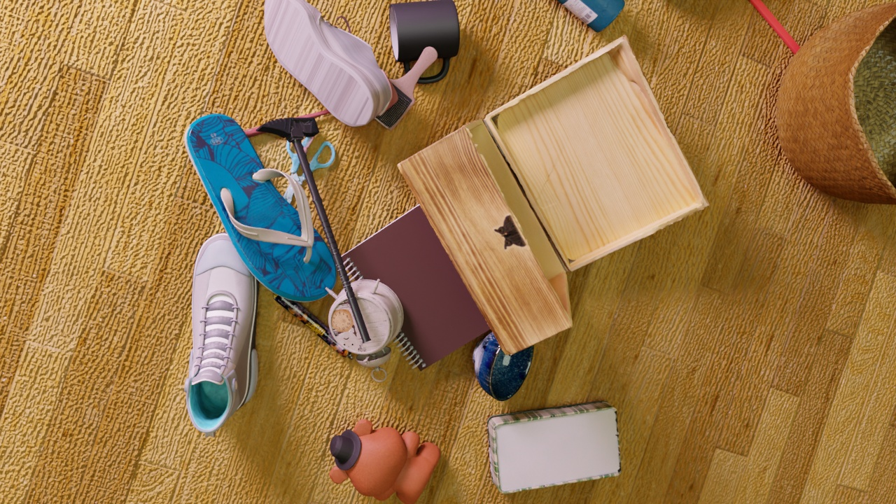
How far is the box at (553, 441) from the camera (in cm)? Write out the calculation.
Edges: (488, 455), (618, 437)
Physical size across the view ~ 20.4 cm
Size in pixels = sqrt((618 - 488)**2 + (455 - 437)**2) = 131 px
Focal length ~ 640 px
Depth = focal length * physical size / size in pixels = 640 * 20.4 / 131 = 99.7 cm
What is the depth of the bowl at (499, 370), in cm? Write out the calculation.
Edges: (521, 350), (504, 401)
Physical size across the view ~ 8.1 cm
Size in pixels = sqrt((521 - 504)**2 + (401 - 350)**2) = 54 px
Depth = focal length * physical size / size in pixels = 640 * 8.1 / 54 = 96.0 cm
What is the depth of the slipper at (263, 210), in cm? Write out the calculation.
Edges: (199, 117), (314, 301)
Physical size across the view ~ 29.4 cm
Size in pixels = sqrt((314 - 199)**2 + (301 - 117)**2) = 217 px
Depth = focal length * physical size / size in pixels = 640 * 29.4 / 217 = 86.7 cm
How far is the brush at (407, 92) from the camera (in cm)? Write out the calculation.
Edges: (427, 46), (385, 127)
Physical size across the view ~ 12.9 cm
Size in pixels = sqrt((427 - 385)**2 + (127 - 46)**2) = 91 px
Depth = focal length * physical size / size in pixels = 640 * 12.9 / 91 = 90.7 cm
